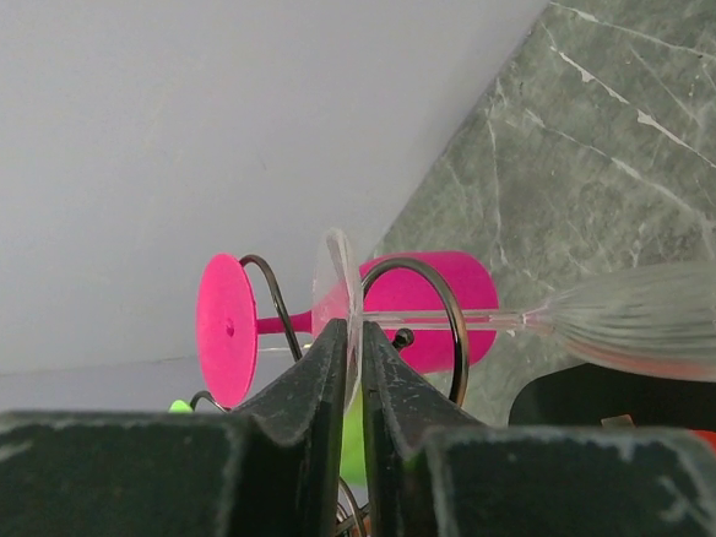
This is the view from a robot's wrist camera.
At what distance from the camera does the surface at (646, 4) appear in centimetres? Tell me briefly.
I'd estimate 40.7cm.

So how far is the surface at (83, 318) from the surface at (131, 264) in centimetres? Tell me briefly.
It's about 9.0cm.

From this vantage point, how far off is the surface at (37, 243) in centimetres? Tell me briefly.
About 43.7cm.

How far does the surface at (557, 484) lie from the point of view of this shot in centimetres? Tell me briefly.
It's roughly 3.6cm from the lens.

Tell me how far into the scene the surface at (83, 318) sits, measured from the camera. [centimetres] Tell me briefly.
It's about 52.6cm away.

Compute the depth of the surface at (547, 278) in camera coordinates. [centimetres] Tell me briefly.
The depth is 46.6cm.

